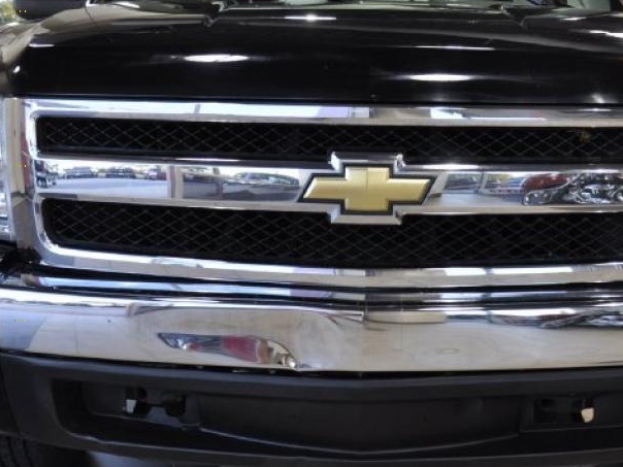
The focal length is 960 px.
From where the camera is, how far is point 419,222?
159 cm

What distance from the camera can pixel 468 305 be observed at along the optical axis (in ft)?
5.08

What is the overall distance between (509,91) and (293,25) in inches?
15.7

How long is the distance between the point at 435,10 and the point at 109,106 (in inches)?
27.5

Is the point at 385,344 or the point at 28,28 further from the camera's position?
the point at 28,28

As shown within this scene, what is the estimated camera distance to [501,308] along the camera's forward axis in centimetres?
155

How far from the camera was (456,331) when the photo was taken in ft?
5.03

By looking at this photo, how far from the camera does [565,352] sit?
156 centimetres

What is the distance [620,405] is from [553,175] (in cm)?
43

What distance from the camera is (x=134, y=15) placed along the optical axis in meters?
1.84

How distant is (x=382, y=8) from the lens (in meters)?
1.90

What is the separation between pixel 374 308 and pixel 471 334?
16cm

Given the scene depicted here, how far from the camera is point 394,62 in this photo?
61.2 inches

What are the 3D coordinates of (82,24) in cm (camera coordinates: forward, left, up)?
(179, 43, 39)

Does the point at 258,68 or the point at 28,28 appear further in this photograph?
the point at 28,28

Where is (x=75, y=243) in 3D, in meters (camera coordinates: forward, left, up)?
(1.66, 0.41, -0.02)

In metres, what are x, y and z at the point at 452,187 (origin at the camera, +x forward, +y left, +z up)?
(1.55, -0.23, 0.08)

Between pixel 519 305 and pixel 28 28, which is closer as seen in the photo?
pixel 519 305

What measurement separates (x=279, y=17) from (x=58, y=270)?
602 mm

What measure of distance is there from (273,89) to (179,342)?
1.44 ft

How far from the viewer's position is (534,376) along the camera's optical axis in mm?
1563
